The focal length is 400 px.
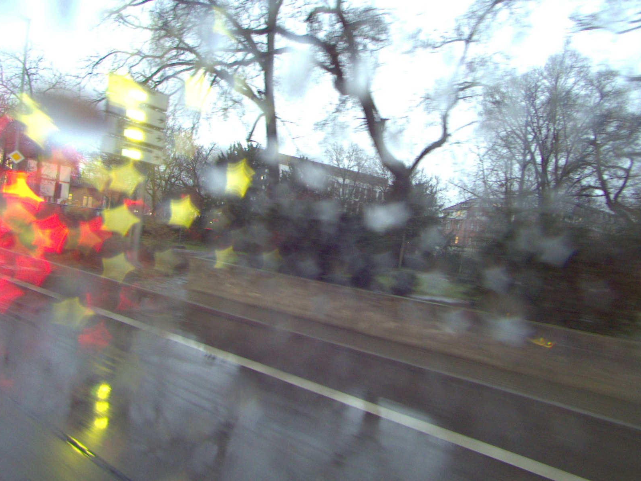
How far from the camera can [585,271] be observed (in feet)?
21.7

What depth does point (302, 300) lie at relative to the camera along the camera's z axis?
7958mm

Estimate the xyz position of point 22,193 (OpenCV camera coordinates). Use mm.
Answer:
(-12164, -1861, 16280)

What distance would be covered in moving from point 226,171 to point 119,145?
21.6 meters

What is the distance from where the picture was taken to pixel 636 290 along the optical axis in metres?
6.38

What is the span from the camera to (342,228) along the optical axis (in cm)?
977

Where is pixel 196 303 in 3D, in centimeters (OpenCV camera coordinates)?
(-266, 130, 849)

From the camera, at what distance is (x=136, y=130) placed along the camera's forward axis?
12.0 m

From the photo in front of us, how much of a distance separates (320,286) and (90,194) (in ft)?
25.7

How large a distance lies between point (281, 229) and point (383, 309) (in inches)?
148

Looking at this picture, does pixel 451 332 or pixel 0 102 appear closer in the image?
pixel 451 332

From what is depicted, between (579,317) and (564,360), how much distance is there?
162cm

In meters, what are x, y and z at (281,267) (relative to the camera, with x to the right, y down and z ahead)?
(-0.95, 0.63, 9.60)

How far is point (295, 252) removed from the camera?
9405mm

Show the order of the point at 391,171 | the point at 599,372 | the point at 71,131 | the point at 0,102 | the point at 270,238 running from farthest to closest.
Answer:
1. the point at 0,102
2. the point at 391,171
3. the point at 71,131
4. the point at 270,238
5. the point at 599,372

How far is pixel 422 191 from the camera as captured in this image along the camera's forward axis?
44.6 m

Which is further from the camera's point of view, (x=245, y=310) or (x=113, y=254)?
(x=113, y=254)

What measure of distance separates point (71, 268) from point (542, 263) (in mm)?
11785

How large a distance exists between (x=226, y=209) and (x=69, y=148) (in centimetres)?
2258

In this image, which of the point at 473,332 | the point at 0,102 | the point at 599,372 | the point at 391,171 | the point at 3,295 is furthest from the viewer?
the point at 0,102

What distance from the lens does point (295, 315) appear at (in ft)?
26.3

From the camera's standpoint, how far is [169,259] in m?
14.0

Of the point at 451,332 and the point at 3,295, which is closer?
the point at 451,332
